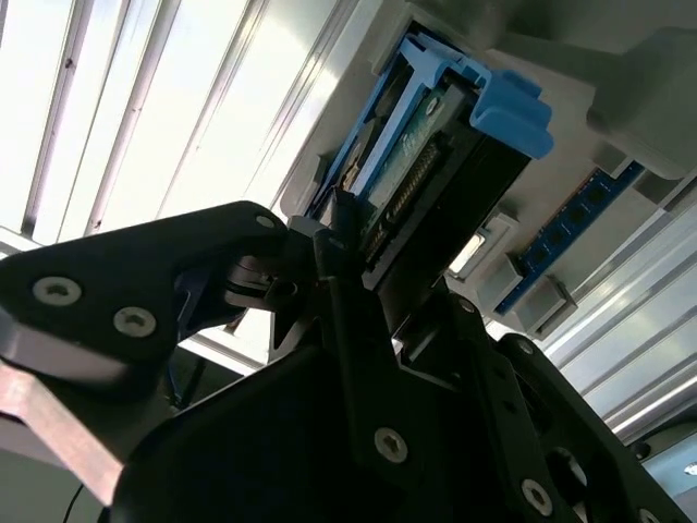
camera range to the point at column 62, row 189 (millimeters) = 289
3D distance between the point at column 124, row 355 and the point at column 62, row 189 (millimeters) = 284
depth to the point at column 561, row 136 (millimeters) = 246
distance from the point at column 633, row 221 to the point at column 512, row 104 (millimeters) = 233
